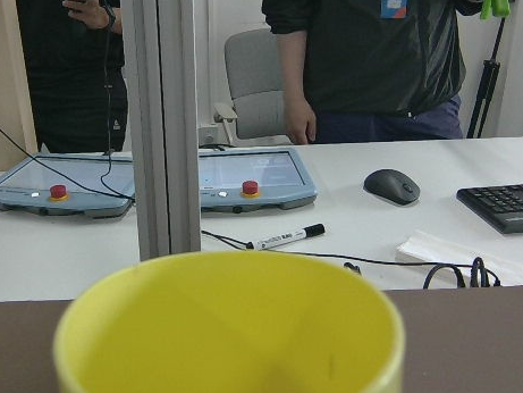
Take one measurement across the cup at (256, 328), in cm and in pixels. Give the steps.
Physical span ~ 6.9 cm
Opposite edges: (57, 328), (403, 328)
Apparent span = 403 - 57 = 346 px
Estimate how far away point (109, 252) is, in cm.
85.4
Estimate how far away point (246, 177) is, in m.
1.033
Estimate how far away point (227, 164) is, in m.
1.105
